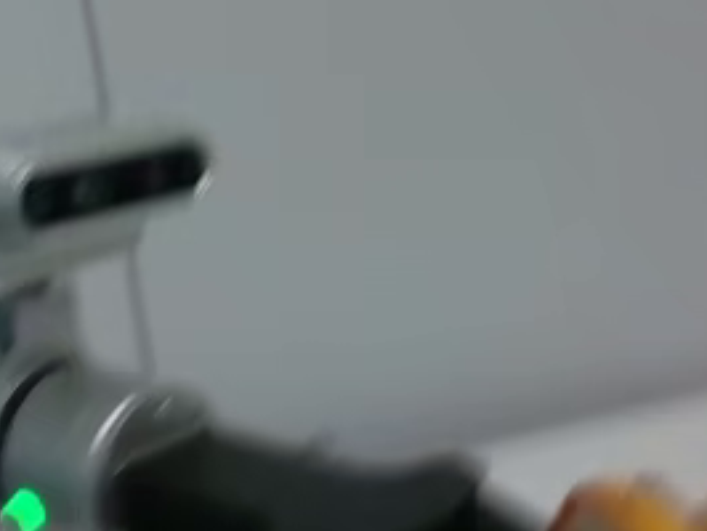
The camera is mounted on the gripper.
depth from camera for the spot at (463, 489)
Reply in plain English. 46.7cm, roughly.
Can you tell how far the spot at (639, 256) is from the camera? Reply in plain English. Around 97.7cm.
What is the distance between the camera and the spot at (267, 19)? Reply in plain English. About 89.6cm.
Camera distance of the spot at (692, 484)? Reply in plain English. 83.7cm, roughly.
